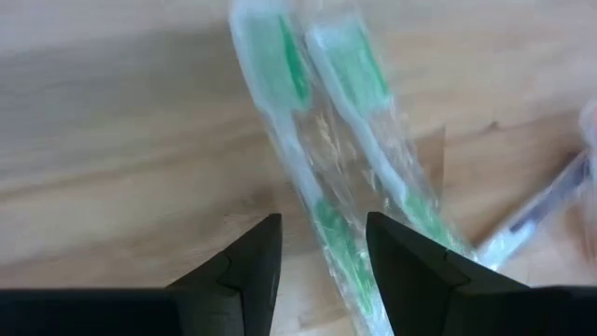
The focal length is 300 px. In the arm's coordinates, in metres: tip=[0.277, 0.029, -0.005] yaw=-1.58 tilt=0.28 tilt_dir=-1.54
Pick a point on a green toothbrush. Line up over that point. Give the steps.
Green toothbrush: pixel (296, 162)
Where the gripper would land: (319, 212)
Gap right in the image ≈ -0.010 m
Gap up in the image ≈ 0.021 m
Image right, in the arm's axes = (cos(yaw), sin(yaw)) = (cos(-1.58), sin(-1.58)) = (-0.009, -1.000)
Image up, in the arm's axes = (-sin(yaw), cos(yaw)) = (1.000, -0.009)
Move = gap right × image right + gap up × image up = -0.010 × (-0.009, -1.000) + 0.021 × (1.000, -0.009) = (0.021, 0.010) m
Target = tip + move = (0.277, 0.029) + (0.021, 0.010) = (0.298, 0.039) m
Length of the move = √(0.021² + 0.010²) = 0.023 m
Lined up before moving (within 0.02 m)? 0.023 ≥ 0.02, so no
